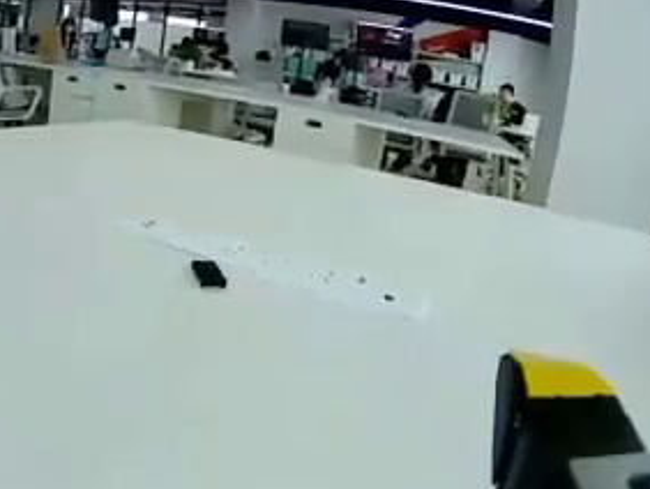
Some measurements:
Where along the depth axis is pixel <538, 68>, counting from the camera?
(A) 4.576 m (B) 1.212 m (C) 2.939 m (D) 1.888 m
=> A
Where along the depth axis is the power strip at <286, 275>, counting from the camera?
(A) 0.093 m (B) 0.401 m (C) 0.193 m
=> B
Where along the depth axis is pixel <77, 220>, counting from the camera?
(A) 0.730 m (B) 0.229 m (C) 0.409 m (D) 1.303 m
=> C
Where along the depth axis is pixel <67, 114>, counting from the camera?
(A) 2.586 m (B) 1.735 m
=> A
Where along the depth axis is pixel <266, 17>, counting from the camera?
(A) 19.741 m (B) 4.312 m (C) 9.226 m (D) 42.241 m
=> B
